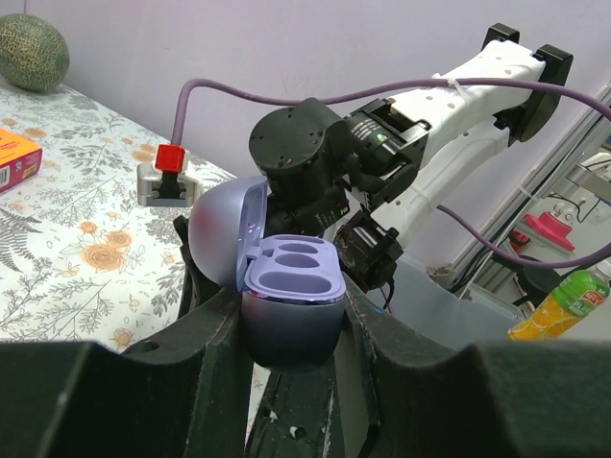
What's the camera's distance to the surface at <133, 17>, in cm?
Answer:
71.6
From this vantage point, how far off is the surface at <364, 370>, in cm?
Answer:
8.0
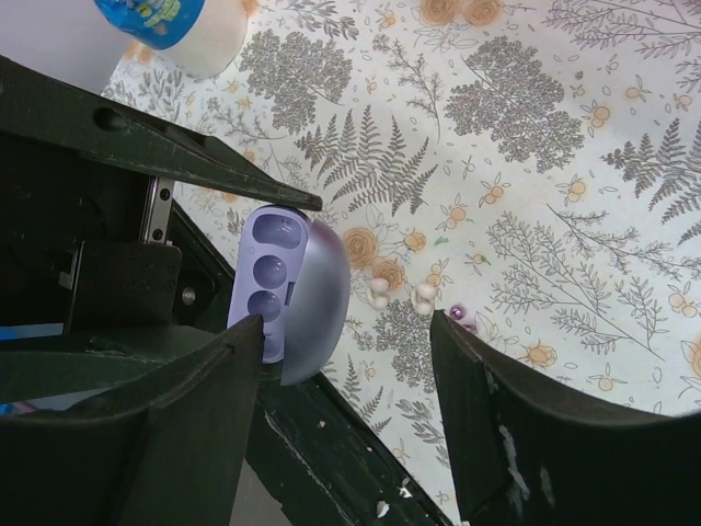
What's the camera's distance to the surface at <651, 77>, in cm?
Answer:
31.9
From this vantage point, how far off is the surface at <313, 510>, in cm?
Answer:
41.0
